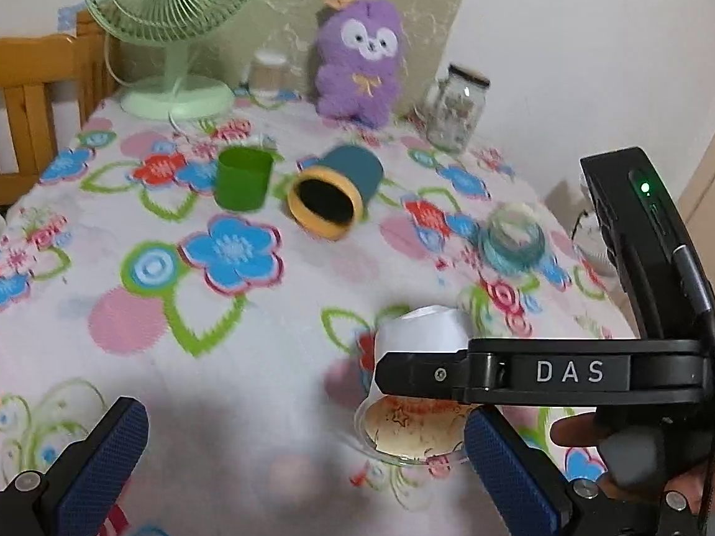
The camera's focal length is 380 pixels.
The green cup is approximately 4.8cm in width.
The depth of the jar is 52.8cm.
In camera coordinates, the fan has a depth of 32.3cm.
